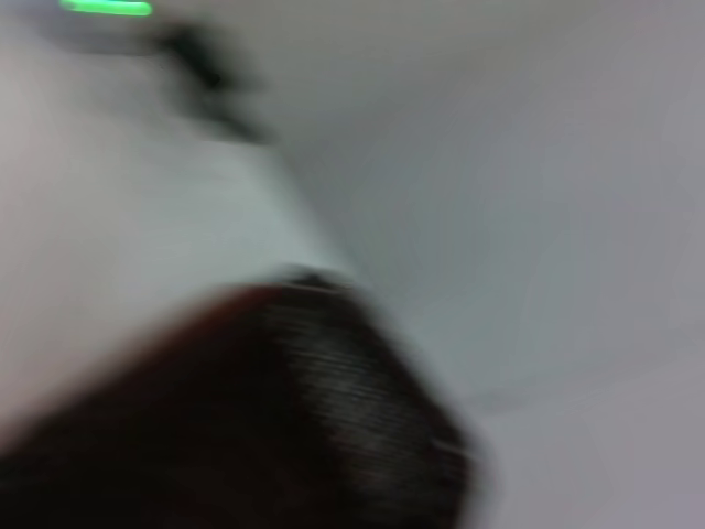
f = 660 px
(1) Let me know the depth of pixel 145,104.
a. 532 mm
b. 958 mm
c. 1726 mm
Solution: a.
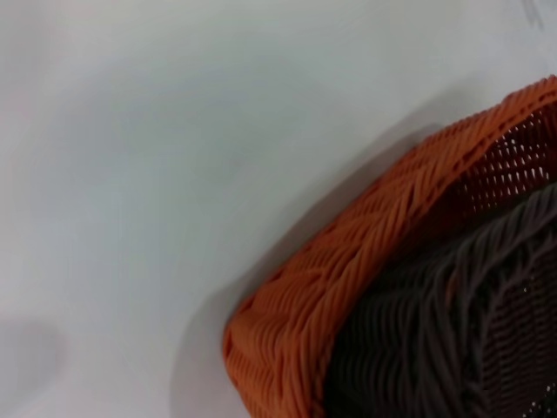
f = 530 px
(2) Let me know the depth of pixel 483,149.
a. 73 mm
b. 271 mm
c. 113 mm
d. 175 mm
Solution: b.
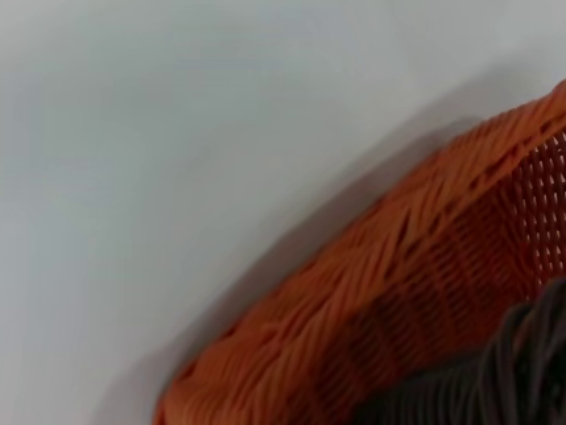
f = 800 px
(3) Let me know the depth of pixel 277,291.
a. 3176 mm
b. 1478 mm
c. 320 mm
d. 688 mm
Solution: c.
